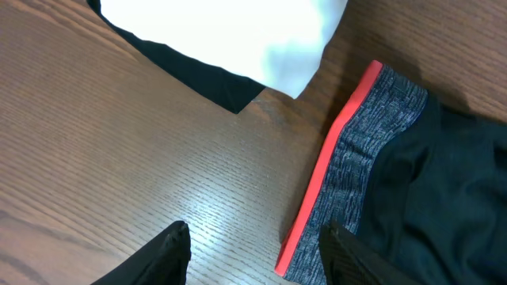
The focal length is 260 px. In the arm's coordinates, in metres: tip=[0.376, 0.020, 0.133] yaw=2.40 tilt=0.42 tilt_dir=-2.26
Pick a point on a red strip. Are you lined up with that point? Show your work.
Red strip: at (367, 82)
Spot straight below the gripper: (258, 173)
Error right in the picture ~ 0.086 m
Error up in the picture ~ 0.078 m
Picture right, in the arm's axes = (cos(yaw), sin(yaw)) = (cos(2.40), sin(2.40)) = (-0.737, 0.675)
Picture up, in the arm's axes = (-sin(yaw), cos(yaw)) = (-0.675, -0.737)
Move = error right * picture right + error up * picture up = 0.086 * (-0.737, 0.675) + 0.078 * (-0.675, -0.737) = (-0.116, 0.001) m
Target = tip + move = (0.376, 0.020) + (-0.116, 0.001) = (0.260, 0.021) m
Length of the move = sqrt((-0.116)**2 + 0.001**2) = 0.116 m
Lined up (within 0.02 m)? 0.116 >= 0.02, so no
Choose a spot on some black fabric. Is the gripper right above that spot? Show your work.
Black fabric: at (227, 88)
Spot straight below the gripper: (258, 173)
Error right in the picture ~ -0.028 m
Error up in the picture ~ 0.076 m
Picture right, in the arm's axes = (cos(yaw), sin(yaw)) = (cos(2.40), sin(2.40)) = (-0.737, 0.675)
Picture up, in the arm's axes = (-sin(yaw), cos(yaw)) = (-0.675, -0.737)
Move = error right * picture right + error up * picture up = -0.028 * (-0.737, 0.675) + 0.076 * (-0.675, -0.737) = (-0.031, -0.075) m
Target = tip + move = (0.376, 0.020) + (-0.031, -0.075) = (0.345, -0.055) m
Length of the move = sqrt((-0.031)**2 + (-0.075)**2) = 0.081 m
Lined up (within 0.02 m)? 0.081 >= 0.02, so no
